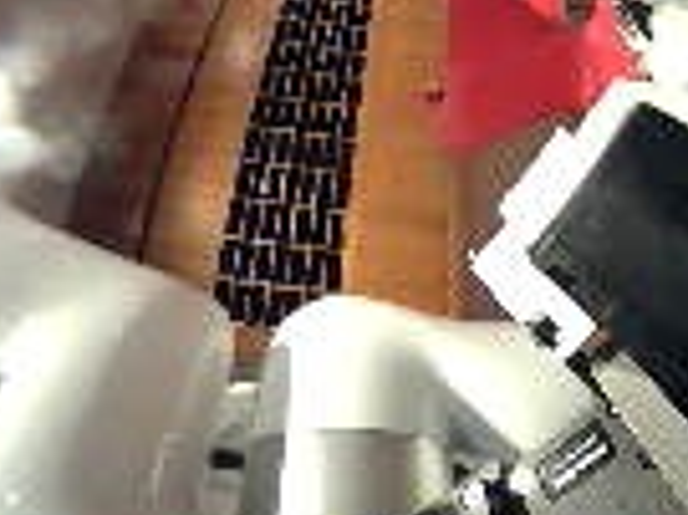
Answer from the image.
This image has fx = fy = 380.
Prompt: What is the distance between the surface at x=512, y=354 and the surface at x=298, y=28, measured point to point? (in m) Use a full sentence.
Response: Going straight from the surface at x=512, y=354 to the surface at x=298, y=28 covers 3.464 meters.

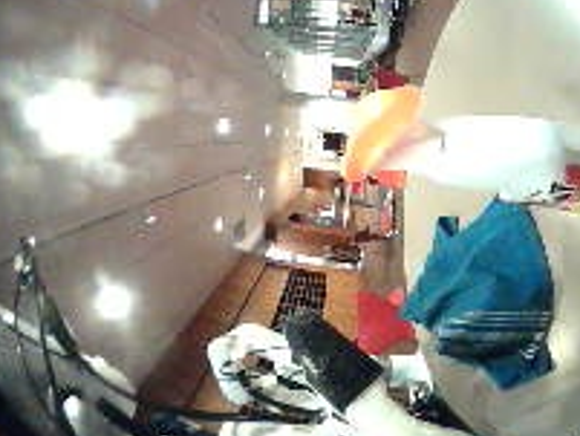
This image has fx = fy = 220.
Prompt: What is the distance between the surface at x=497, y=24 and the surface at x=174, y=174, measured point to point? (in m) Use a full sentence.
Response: Going straight from the surface at x=497, y=24 to the surface at x=174, y=174 covers 3.074 meters.

